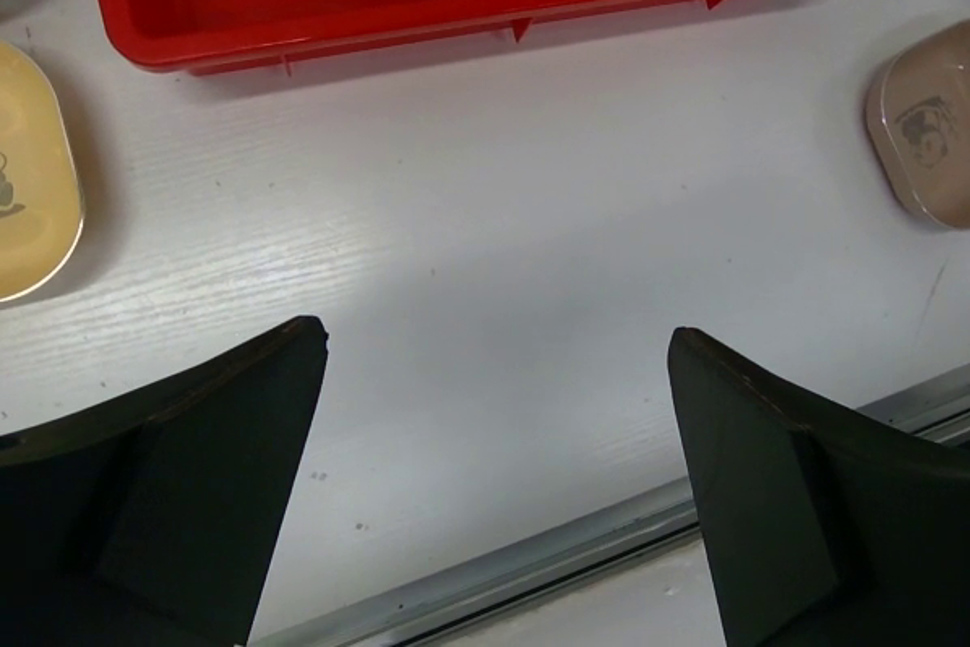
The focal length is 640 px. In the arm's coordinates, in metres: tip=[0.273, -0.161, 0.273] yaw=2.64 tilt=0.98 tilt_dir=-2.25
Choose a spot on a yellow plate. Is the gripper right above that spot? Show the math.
Yellow plate: pixel (41, 200)
Where the gripper would land: (407, 318)
Gap right in the picture ≈ -0.202 m
Gap up in the picture ≈ 0.063 m
Picture right, in the arm's axes = (cos(yaw), sin(yaw)) = (cos(2.64), sin(2.64)) = (-0.877, 0.481)
Picture up, in the arm's axes = (-sin(yaw), cos(yaw)) = (-0.481, -0.877)
Move = gap right × picture right + gap up × picture up = -0.202 × (-0.877, 0.481) + 0.063 × (-0.481, -0.877) = (0.147, -0.152) m
New position = tip + move = (0.273, -0.161) + (0.147, -0.152) = (0.420, -0.313) m
Distance to move = √(0.147² + (-0.152)²) = 0.211 m
Lined up (within 0.02 m)? 0.211 ≥ 0.02, so no
